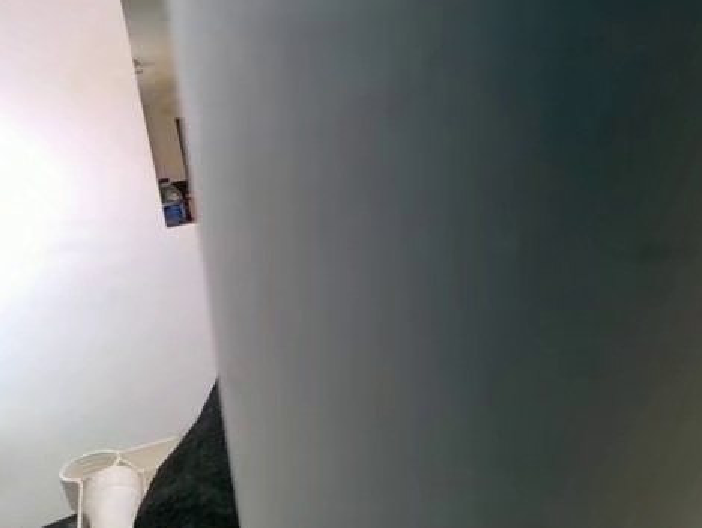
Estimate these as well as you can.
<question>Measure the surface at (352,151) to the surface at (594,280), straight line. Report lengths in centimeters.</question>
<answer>about 2.2 centimetres</answer>
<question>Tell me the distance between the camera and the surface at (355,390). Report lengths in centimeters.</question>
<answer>about 5.6 centimetres</answer>
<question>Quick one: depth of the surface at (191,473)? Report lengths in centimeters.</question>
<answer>about 6.9 centimetres</answer>
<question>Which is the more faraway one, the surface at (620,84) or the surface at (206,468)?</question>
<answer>the surface at (206,468)</answer>
